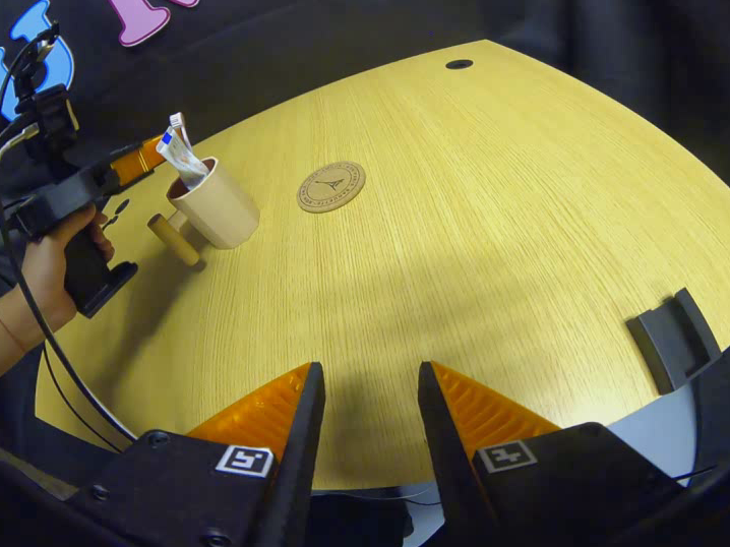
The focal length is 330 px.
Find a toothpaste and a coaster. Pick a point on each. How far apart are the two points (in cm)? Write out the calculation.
Toothpaste: at (181, 153), depth ≈ 30.8 cm
Coaster: at (330, 187), depth ≈ 39.1 cm
Offset in the image plane ≈ 16.3 cm
Depth offset = 39.1 − 30.8 = 8.3 cm
Distance = √(offset in the image plane² + depth offset²) = √(16.3² + 8.3²) = 18.3 cm
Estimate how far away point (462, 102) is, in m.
0.434
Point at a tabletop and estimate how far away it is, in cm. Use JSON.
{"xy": [485, 258], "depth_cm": 25.4}
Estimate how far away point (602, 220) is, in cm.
23.1
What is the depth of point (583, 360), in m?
0.167
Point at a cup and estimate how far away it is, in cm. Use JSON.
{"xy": [217, 203], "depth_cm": 34.3}
